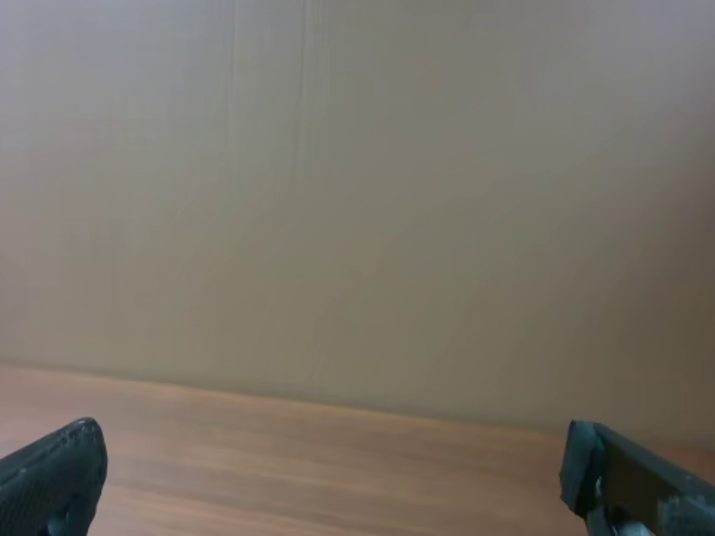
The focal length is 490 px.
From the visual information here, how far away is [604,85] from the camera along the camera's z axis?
547 millimetres

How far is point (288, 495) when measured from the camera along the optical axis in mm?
473

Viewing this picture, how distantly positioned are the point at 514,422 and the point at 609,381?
0.420 ft

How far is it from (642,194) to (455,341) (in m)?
0.281

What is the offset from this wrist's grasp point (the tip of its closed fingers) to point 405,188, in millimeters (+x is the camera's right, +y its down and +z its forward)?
(63, -134, 513)

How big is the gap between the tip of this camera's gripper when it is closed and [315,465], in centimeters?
46.8

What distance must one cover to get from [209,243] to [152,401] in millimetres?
230

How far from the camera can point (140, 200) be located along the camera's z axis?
2.200 feet

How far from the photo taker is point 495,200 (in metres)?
0.593

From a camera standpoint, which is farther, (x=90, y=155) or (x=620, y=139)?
(x=90, y=155)

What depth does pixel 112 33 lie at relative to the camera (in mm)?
622

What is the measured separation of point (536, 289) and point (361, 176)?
0.856ft

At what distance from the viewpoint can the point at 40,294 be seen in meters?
0.727

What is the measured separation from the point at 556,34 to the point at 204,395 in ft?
2.095

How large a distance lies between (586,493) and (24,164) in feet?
2.697

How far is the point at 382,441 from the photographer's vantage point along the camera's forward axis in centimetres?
58.0

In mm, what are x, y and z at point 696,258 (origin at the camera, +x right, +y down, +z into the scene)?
(394, -11, 570)

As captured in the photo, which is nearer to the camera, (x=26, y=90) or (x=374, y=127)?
(x=374, y=127)

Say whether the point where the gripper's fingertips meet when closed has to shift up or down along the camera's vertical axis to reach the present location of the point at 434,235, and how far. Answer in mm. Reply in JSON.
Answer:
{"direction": "up", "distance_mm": 75}

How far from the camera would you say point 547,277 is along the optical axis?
0.601 m

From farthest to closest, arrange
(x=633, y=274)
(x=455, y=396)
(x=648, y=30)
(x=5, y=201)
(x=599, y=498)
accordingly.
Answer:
1. (x=5, y=201)
2. (x=455, y=396)
3. (x=633, y=274)
4. (x=648, y=30)
5. (x=599, y=498)

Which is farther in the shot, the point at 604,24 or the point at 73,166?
the point at 73,166

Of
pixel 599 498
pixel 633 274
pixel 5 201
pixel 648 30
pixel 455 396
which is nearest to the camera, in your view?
pixel 599 498

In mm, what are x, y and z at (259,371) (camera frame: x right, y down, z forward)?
(-140, 149, 690)

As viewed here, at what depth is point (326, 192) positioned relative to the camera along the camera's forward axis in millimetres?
625

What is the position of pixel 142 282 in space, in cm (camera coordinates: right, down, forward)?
(-31.5, 2.1, 69.6)

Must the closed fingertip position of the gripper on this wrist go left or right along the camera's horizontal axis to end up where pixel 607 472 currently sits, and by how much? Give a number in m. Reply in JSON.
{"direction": "right", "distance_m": 0.046}
